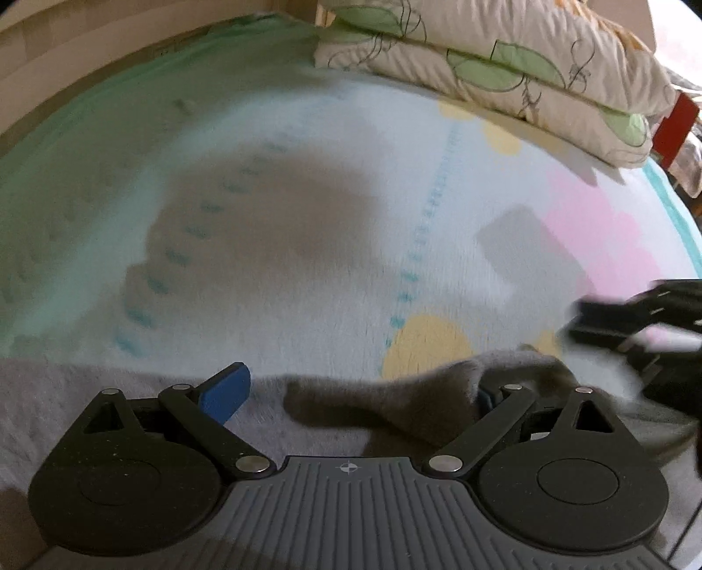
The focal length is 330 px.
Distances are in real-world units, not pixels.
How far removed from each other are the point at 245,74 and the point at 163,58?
8.99 inches

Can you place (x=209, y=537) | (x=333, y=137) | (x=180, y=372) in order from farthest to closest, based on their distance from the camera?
(x=333, y=137) → (x=180, y=372) → (x=209, y=537)

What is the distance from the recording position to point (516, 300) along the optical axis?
0.690ft

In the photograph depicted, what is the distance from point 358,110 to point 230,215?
8.93 inches

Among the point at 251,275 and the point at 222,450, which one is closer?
the point at 222,450

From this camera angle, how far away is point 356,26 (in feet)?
1.301

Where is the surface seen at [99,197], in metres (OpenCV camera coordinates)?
(-0.228, -0.085, 0.220)

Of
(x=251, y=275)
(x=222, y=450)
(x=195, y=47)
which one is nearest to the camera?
(x=222, y=450)

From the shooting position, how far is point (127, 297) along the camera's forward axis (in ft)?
0.564

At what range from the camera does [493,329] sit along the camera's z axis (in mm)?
194

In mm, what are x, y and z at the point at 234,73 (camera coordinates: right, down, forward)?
(-183, -344, 401)

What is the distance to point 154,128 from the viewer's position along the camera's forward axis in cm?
29.2

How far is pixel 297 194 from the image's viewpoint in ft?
0.794

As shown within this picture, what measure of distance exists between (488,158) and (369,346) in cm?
27.8

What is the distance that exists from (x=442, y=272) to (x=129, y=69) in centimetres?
62.6

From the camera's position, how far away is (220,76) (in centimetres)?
39.1

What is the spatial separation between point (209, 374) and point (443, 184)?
0.806 feet

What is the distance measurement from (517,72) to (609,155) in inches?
8.81

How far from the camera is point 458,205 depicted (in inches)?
10.31

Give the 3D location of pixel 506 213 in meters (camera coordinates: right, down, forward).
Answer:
(0.143, -0.071, 0.268)

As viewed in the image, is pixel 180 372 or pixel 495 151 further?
pixel 495 151

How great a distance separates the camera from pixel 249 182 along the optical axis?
24.6 centimetres

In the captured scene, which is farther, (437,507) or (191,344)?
(191,344)
